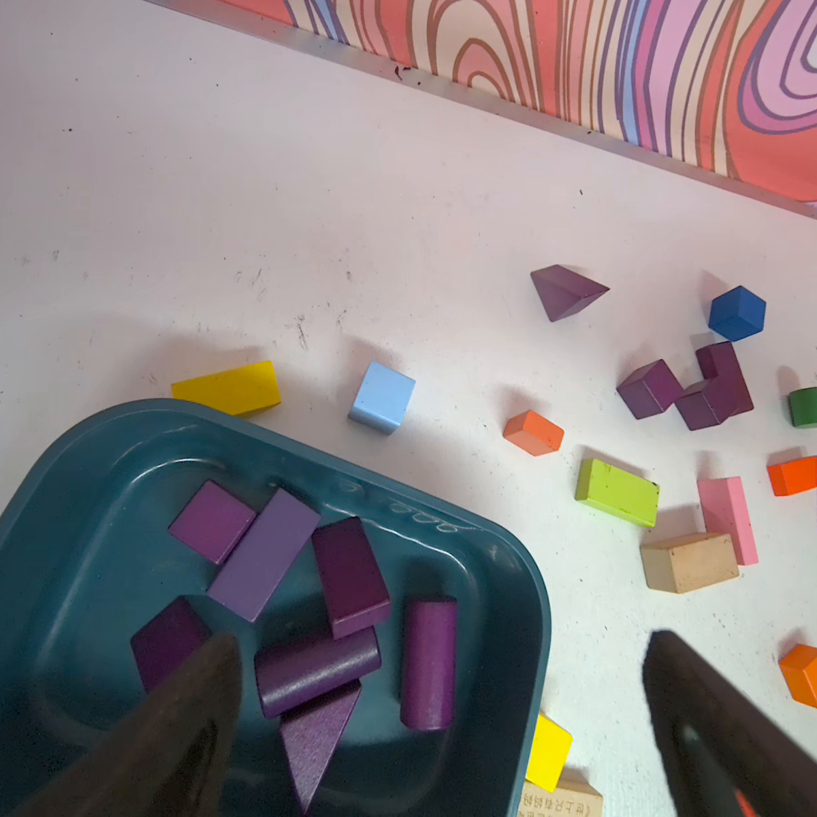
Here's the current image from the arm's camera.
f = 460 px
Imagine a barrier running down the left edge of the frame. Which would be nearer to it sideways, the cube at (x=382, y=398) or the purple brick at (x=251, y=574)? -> The purple brick
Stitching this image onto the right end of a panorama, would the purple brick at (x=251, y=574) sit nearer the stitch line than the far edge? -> Yes
